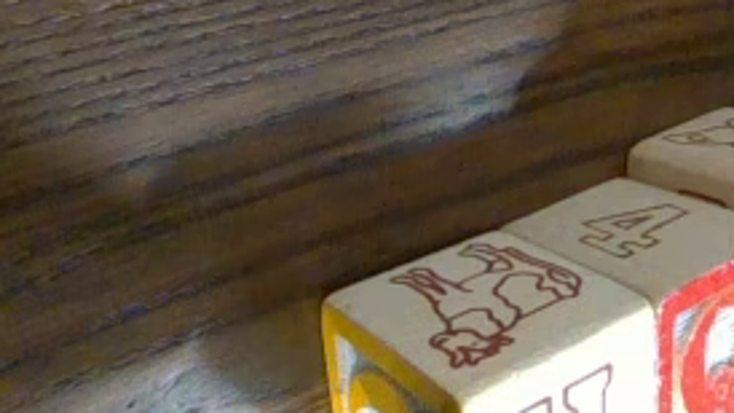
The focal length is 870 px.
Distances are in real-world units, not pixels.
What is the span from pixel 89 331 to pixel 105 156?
2.0 centimetres

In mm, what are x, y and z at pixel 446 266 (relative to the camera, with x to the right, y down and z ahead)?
(11, 8, 117)

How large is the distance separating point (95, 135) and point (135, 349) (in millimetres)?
26

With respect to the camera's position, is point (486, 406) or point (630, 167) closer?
point (486, 406)

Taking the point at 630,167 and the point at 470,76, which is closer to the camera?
the point at 470,76

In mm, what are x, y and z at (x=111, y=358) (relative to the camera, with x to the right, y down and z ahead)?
(-29, 17, 102)

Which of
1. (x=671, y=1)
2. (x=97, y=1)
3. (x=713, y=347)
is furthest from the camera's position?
(x=671, y=1)

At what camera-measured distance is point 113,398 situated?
10.3 centimetres

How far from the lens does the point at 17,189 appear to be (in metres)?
0.09

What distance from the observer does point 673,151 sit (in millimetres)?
136

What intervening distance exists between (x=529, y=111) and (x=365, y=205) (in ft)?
0.10

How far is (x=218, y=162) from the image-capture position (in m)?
0.10

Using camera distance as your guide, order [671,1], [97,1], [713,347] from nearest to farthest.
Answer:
[97,1], [713,347], [671,1]

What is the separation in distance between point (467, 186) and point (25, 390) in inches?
2.48

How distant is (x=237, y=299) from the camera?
0.11 metres

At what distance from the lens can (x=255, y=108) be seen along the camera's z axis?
0.10m

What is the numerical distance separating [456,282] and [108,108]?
1.89 inches

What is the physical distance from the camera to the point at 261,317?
11.2 cm

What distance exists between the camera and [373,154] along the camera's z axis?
115 mm

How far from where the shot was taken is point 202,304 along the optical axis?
0.11 meters

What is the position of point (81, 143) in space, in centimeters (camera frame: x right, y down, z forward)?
(-3.0, -0.7, 9.4)
